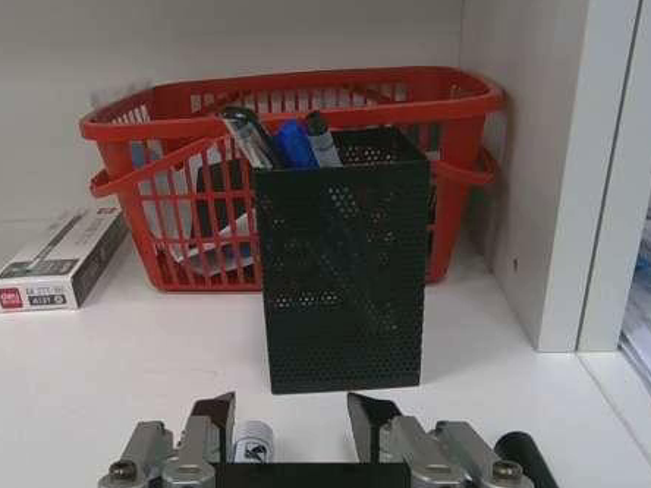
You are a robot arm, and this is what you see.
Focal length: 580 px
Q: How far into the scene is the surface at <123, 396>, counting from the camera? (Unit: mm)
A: 272 mm.
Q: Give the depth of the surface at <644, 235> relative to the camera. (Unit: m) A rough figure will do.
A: 0.33 m.
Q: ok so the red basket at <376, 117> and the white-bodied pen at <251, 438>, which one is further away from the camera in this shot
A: The red basket.
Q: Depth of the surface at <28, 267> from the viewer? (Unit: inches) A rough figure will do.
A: 14 in.
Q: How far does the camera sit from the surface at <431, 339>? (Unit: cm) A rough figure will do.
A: 31 cm.
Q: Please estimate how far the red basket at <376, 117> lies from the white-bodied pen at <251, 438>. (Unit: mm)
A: 174 mm.
